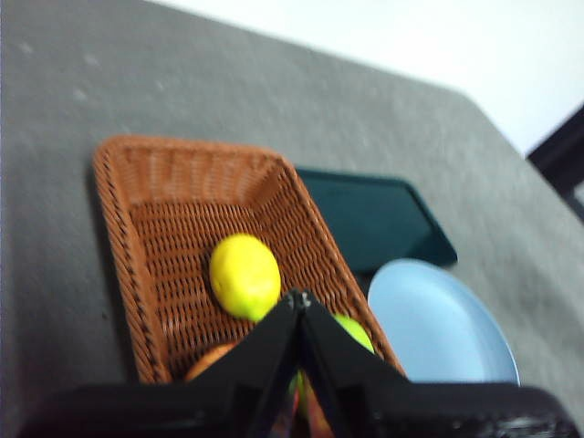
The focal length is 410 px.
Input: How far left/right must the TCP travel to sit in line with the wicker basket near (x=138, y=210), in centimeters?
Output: The horizontal offset in the image from the tool tip to the wicker basket near (x=138, y=210) is 14.6 cm left.
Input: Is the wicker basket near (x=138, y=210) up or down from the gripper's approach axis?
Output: To aim directly at the wicker basket near (x=138, y=210), the end effector must shift, in its own frame, down.
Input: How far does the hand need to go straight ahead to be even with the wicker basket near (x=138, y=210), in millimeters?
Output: Along the tool axis, the wicker basket near (x=138, y=210) sits beyond the tool tip by 242 mm.
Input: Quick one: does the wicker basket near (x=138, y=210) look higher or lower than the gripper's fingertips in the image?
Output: In the image, the wicker basket near (x=138, y=210) appears higher than the gripper's fingertips.
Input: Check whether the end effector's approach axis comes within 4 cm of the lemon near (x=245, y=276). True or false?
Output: false
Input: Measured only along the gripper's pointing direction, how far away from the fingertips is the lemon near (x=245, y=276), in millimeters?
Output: In the gripper's forward direction, the gap from the tips to the lemon near (x=245, y=276) measures 174 mm.
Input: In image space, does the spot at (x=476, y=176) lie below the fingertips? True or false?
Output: False.
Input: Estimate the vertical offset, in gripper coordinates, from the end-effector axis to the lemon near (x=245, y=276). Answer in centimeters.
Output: In the end effector's frame, the vertical correction needed to align with the lemon near (x=245, y=276) is 8.5 cm down.
